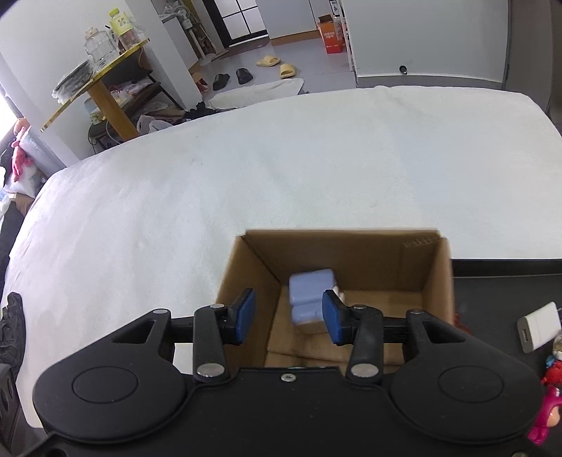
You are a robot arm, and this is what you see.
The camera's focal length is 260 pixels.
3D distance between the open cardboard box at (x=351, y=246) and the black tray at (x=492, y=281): 17 cm.
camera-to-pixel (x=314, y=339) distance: 23 cm.
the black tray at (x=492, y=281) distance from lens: 20 cm.
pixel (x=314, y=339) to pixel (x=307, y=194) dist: 19 cm.
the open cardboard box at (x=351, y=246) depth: 18 cm.
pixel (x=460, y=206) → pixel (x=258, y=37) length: 306 cm.
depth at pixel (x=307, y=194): 34 cm.
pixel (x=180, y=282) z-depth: 32 cm.
